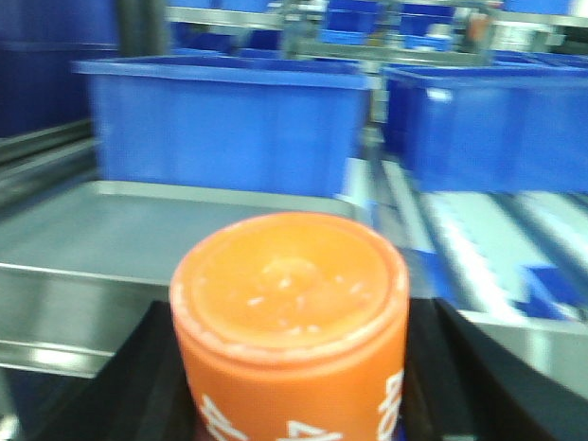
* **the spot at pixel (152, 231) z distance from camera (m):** 0.500
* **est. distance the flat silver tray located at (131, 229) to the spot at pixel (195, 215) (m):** 0.074
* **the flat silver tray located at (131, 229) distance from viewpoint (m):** 0.502
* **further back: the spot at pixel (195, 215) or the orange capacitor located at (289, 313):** spot at pixel (195, 215)
